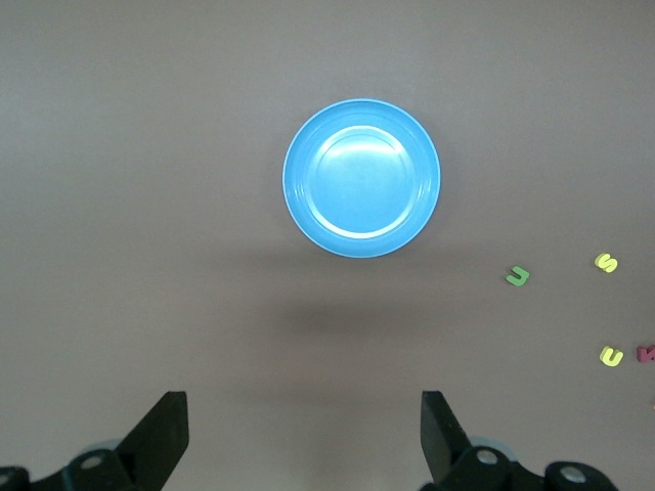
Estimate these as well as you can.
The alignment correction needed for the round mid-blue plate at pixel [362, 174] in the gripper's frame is 51 mm to the right and 129 mm up.
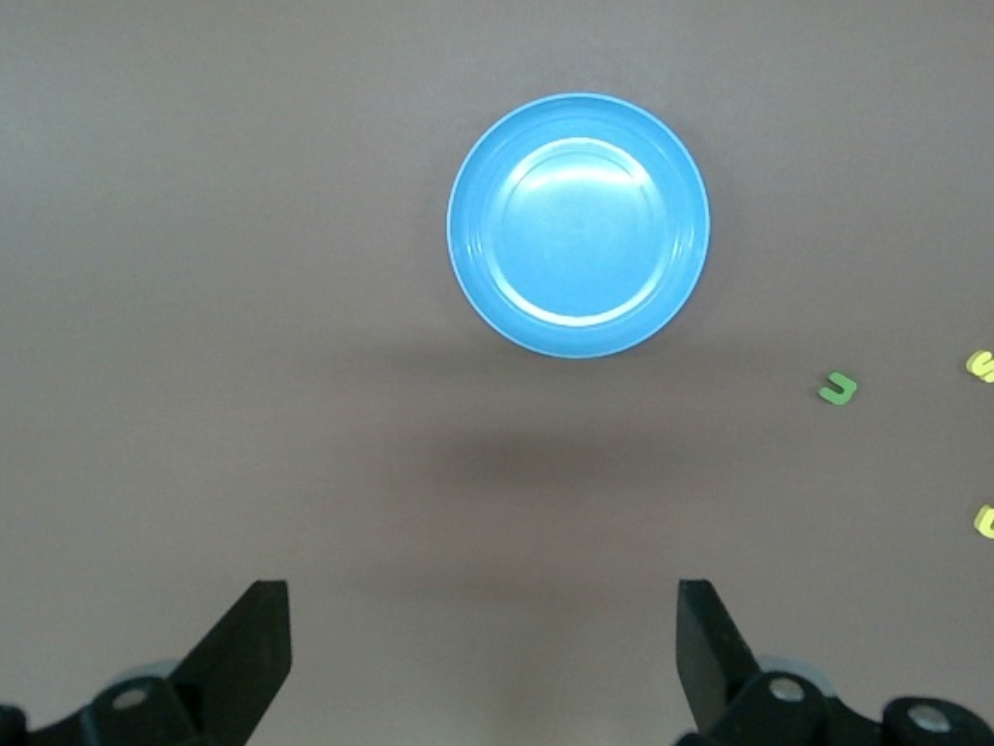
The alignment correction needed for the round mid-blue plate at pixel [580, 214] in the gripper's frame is 51 mm to the right and 132 mm up.
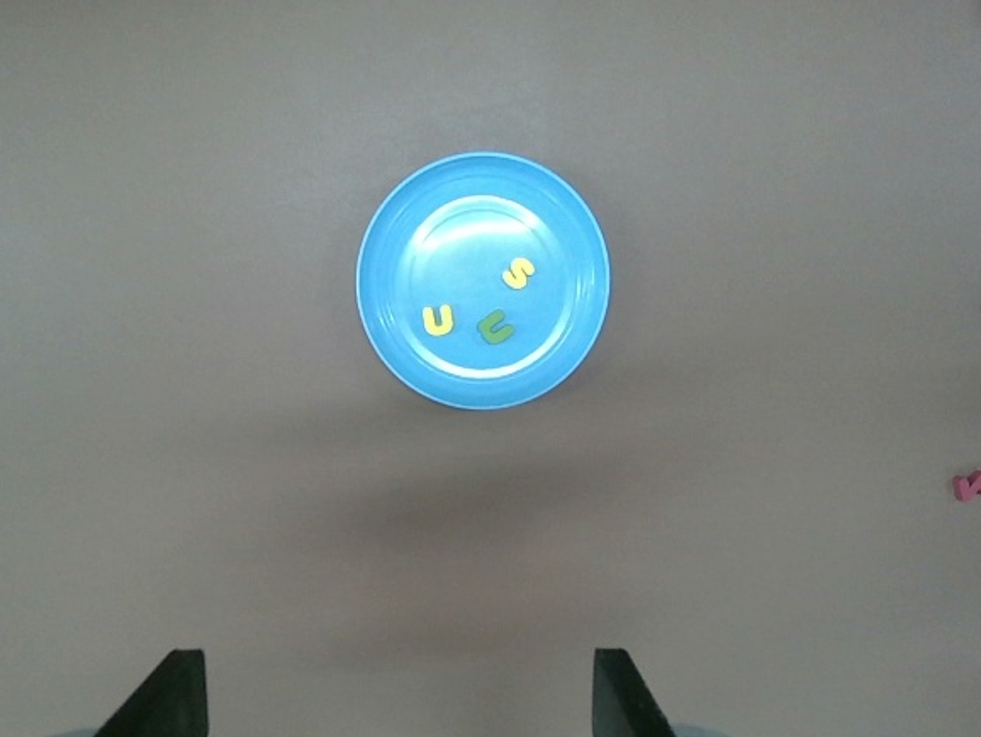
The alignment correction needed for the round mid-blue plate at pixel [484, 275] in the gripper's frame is 43 mm to the right and 141 mm up.
